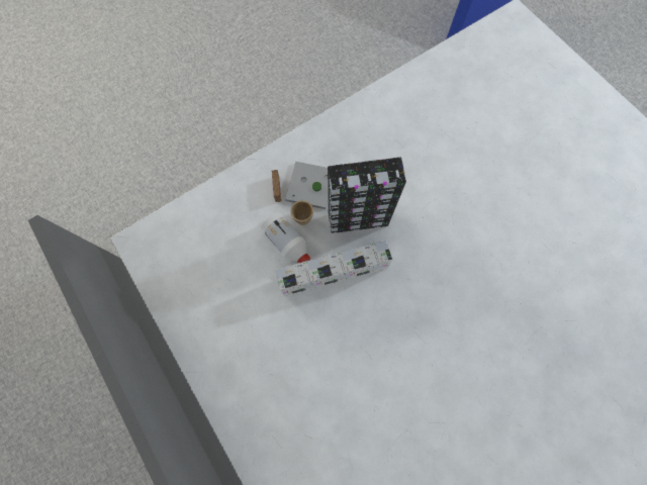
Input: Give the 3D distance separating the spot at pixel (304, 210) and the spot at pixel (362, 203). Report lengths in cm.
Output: Approximately 20.1 cm.
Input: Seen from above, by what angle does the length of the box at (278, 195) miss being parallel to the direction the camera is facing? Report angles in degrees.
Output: Approximately 3 degrees.
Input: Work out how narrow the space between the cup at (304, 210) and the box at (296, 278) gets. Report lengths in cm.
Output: Approximately 10.0 cm.
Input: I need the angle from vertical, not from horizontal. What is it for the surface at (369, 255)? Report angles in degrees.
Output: Approximately 90 degrees.
